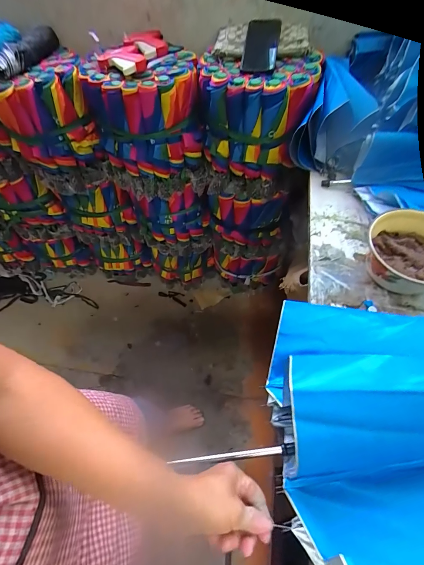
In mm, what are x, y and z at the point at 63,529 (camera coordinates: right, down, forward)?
(-166, 277, 317)

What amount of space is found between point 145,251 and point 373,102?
3.205 ft

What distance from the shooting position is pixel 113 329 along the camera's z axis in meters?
1.311

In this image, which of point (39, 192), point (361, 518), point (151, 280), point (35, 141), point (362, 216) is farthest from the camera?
point (151, 280)

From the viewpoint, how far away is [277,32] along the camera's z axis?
0.685m

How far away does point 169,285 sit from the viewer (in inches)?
54.12

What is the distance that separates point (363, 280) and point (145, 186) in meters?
0.654

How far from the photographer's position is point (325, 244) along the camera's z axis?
0.523 m

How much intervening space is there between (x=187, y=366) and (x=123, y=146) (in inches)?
33.29

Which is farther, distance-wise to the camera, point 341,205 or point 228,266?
point 228,266

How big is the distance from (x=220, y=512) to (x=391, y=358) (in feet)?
0.769

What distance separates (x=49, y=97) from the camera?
2.379 ft

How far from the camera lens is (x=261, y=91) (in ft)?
1.920

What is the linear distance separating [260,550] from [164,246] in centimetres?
106.8

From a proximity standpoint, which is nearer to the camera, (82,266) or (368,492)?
(368,492)

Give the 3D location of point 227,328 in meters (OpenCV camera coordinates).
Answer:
(0.070, 0.203, 1.251)

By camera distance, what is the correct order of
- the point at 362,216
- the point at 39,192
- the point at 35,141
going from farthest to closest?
the point at 39,192
the point at 35,141
the point at 362,216

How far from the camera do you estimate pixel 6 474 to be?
26.6 centimetres

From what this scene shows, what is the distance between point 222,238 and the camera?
1.034 metres

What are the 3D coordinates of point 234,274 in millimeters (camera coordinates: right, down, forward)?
(96, -34, 1207)

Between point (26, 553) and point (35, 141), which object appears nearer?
point (26, 553)

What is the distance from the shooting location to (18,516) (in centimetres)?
25.6

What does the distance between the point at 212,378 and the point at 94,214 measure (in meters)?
0.775
